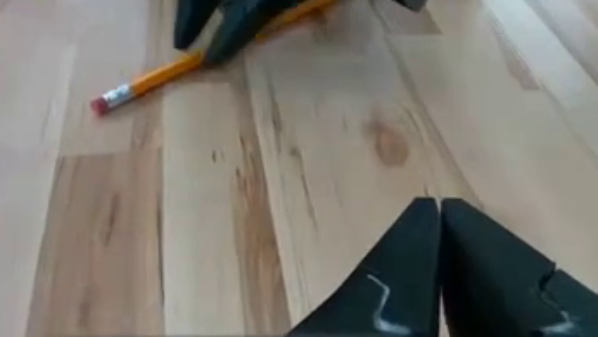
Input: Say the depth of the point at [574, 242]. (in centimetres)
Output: 24.7 cm.
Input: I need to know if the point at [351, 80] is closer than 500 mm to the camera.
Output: Yes.
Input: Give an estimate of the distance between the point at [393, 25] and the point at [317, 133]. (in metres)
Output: 0.124 m.
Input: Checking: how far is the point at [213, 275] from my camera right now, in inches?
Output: 9.0 in.
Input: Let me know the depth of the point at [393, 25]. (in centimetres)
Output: 36.8 cm.
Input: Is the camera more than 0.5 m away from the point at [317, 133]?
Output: No.
